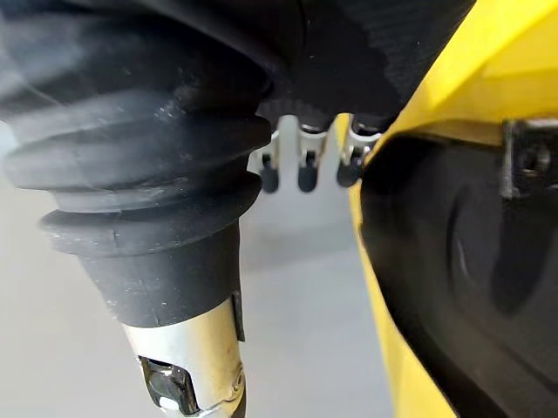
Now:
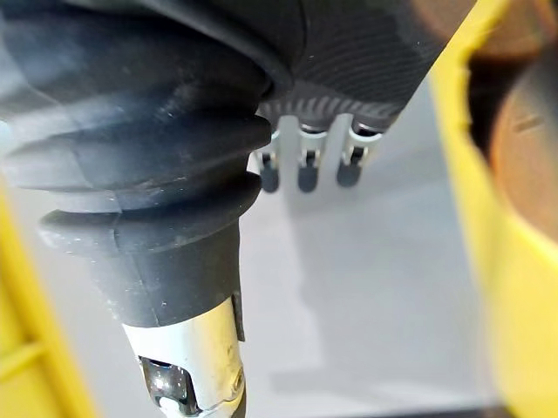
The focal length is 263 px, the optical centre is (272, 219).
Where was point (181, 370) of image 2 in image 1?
moved
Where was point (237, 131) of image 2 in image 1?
on the gripper
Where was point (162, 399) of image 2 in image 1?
on the gripper
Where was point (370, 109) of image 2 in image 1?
on the gripper
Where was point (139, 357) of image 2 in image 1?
on the gripper
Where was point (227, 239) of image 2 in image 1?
on the gripper
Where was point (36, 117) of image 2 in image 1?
on the gripper
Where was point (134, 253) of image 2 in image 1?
on the gripper
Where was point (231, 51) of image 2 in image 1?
on the gripper
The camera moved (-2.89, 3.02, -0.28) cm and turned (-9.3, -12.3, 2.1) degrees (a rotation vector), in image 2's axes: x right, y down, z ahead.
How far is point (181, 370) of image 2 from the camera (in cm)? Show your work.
In image 1: it moved, so can't triangulate
Estimated depth: about 7.9 cm
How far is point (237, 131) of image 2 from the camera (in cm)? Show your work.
In image 1: it moves with the camera, so can't triangulate
Estimated depth: about 5.8 cm
